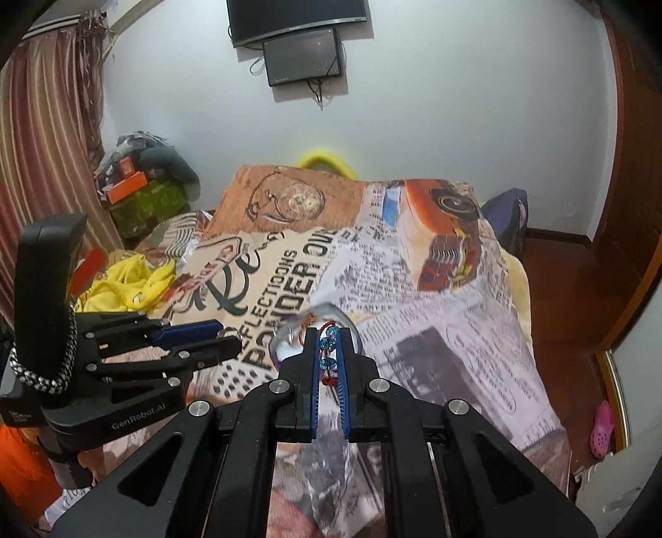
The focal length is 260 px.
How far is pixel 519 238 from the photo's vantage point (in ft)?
3.497

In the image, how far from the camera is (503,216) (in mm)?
1078

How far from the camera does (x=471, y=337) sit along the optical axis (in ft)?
0.848

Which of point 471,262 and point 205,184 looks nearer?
point 471,262

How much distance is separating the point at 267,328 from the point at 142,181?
147.4 cm

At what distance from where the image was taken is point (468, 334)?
26.3cm

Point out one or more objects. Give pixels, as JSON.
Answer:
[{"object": "blue-bead string", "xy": [329, 344]}]

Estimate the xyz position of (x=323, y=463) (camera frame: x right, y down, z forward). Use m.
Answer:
(0.002, 0.166, 0.178)

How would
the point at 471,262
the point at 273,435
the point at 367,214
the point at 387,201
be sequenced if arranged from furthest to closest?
the point at 387,201 → the point at 367,214 → the point at 471,262 → the point at 273,435

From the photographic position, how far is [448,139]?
1125 mm

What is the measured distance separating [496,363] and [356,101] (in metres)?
1.341

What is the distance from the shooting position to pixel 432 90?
0.976 meters

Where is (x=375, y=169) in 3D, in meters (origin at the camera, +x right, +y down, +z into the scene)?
(0.300, -0.589, 1.339)

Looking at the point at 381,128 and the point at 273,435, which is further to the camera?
the point at 381,128

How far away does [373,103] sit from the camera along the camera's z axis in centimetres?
110.2

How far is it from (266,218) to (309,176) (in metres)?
0.270

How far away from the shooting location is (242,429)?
0.192ft

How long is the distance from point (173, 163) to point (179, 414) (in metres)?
1.760
